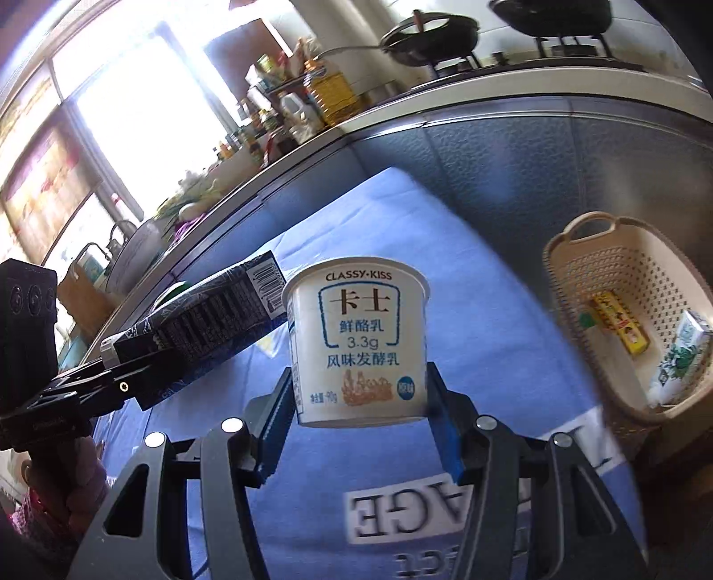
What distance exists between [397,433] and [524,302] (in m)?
0.11

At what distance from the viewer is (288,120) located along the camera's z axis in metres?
0.99

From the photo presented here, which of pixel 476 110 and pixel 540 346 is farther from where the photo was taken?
pixel 476 110

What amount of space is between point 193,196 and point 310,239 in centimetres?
106.2

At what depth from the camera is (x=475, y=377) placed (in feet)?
0.47

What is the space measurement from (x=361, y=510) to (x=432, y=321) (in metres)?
0.13

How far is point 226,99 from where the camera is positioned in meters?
1.01

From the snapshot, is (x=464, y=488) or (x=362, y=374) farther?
(x=464, y=488)

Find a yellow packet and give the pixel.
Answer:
(616, 321)

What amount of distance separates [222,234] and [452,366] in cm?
83.0

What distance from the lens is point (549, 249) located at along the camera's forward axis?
0.29 meters

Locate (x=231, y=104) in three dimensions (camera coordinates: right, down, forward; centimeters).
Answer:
(-67.1, -105.4, 103.7)

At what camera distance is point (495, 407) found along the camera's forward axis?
0.13m

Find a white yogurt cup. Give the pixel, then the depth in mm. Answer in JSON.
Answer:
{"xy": [358, 338], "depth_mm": 88}

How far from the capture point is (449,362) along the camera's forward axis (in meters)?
0.16

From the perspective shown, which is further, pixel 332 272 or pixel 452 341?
pixel 452 341

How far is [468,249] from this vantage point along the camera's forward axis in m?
0.20

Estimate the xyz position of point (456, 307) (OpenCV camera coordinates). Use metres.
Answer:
(0.065, 0.001, 0.176)

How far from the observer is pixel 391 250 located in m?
0.25

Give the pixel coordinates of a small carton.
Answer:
[679, 352]

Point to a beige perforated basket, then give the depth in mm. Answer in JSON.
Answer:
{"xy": [575, 267], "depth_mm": 307}
